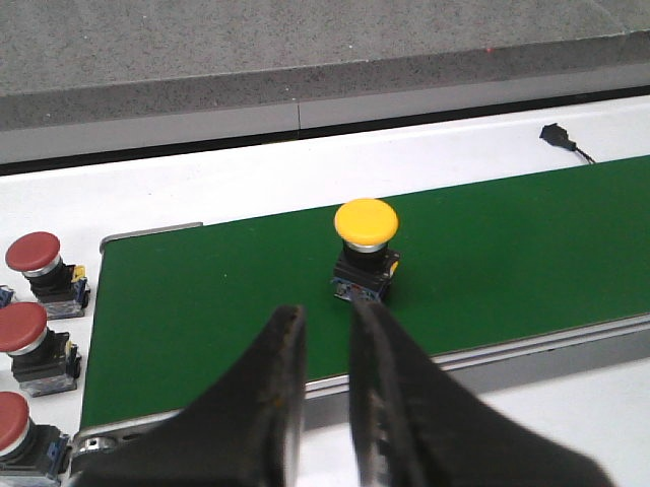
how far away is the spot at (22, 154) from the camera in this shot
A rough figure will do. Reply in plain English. The z-distance from the camera to the spot at (22, 154) is 54 cm.
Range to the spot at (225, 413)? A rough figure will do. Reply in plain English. In this image, the depth of the spot at (225, 413) is roughly 7 cm.
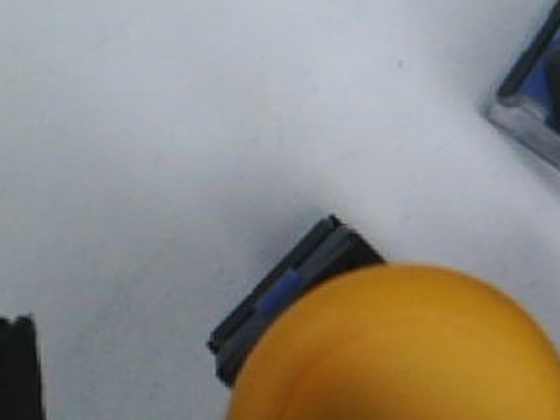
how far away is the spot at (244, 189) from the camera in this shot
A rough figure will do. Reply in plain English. The z-distance from the camera to the spot at (244, 189) is 17 cm.
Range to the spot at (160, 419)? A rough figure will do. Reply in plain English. In this image, the depth of the spot at (160, 419) is roughly 17 cm.
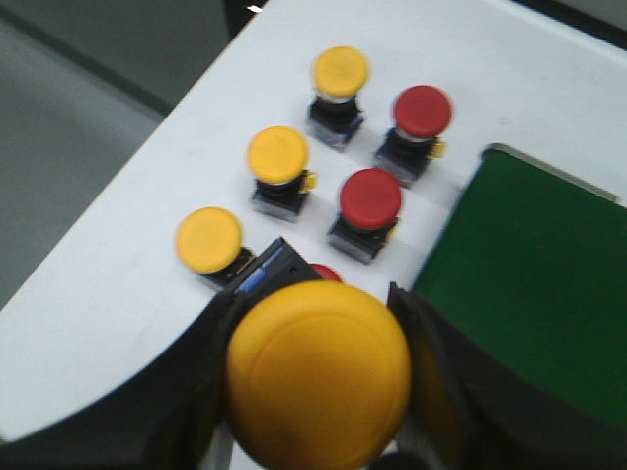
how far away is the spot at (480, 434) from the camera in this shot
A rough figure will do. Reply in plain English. The z-distance from the camera to the spot at (480, 434) is 7 cm.
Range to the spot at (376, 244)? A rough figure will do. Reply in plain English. In this image, the depth of the spot at (376, 244) is roughly 31 cm.
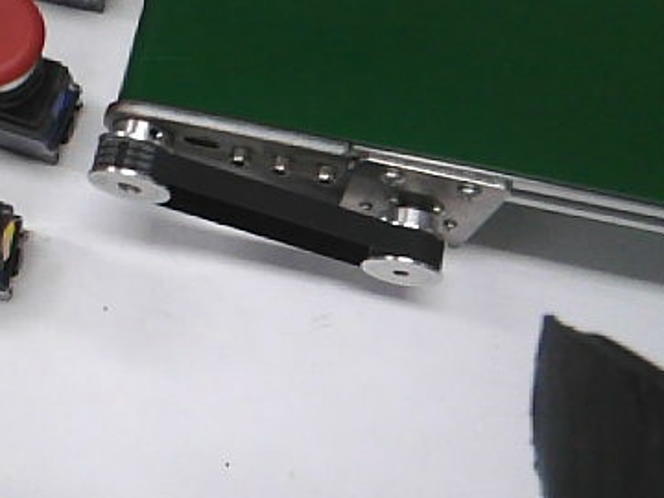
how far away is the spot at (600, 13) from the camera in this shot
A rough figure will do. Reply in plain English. The z-distance from the camera to the spot at (600, 13) is 31 cm.
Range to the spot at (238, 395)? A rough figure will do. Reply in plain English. In this image, the depth of the spot at (238, 395) is roughly 33 cm.
